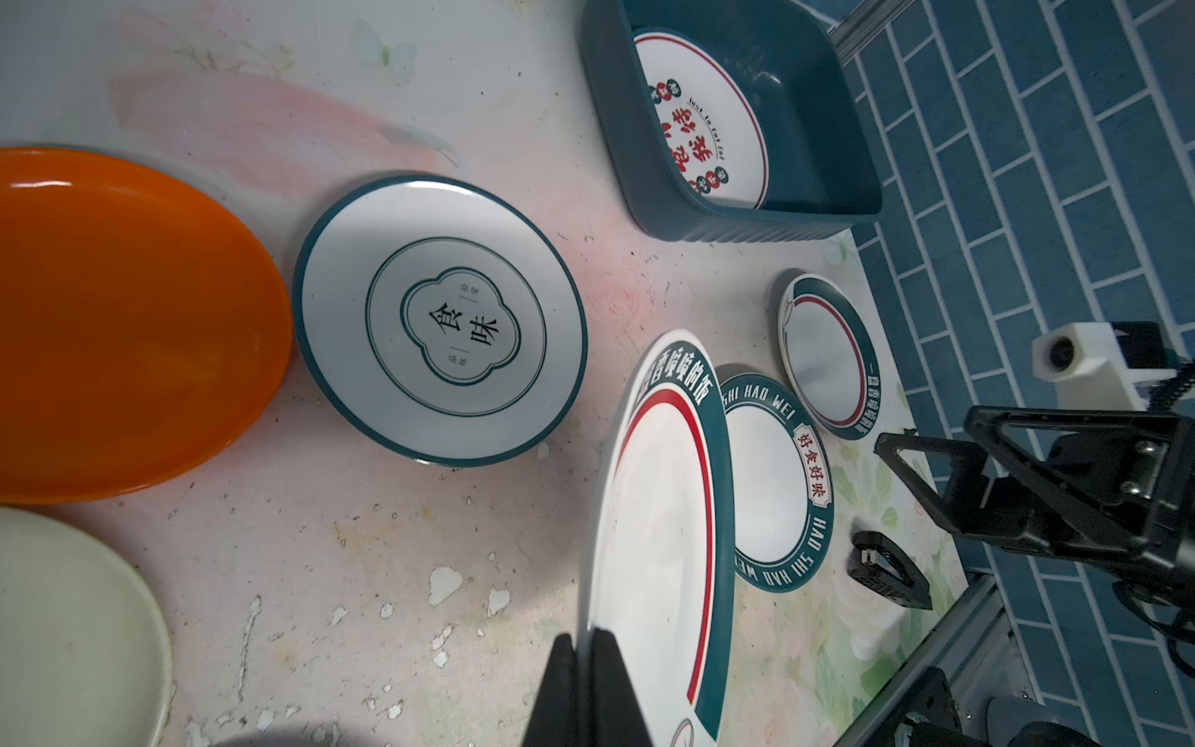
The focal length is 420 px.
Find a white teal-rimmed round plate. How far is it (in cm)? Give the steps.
Location: (437, 299)
Opposite edges: (355, 426), (523, 216)
Span in the image = sqrt((523 - 355)^2 + (426 - 216)^2) = 269 px
Actual span: about 17.6 cm
Depth = focal length * actual span / span in the image = 420 * 17.6 / 269 = 27.5 cm
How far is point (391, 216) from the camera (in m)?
0.26
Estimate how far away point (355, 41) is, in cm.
28.9
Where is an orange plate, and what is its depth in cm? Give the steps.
Location: (147, 309)
Opposite edges: (145, 168), (145, 486)
Span in the image = 486 - 168 = 318 px
Actual span: about 14.2 cm
Depth = focal length * actual span / span in the image = 420 * 14.2 / 318 = 18.8 cm
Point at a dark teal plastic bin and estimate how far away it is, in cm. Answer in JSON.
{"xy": [765, 40], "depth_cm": 48.4}
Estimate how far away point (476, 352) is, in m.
0.28
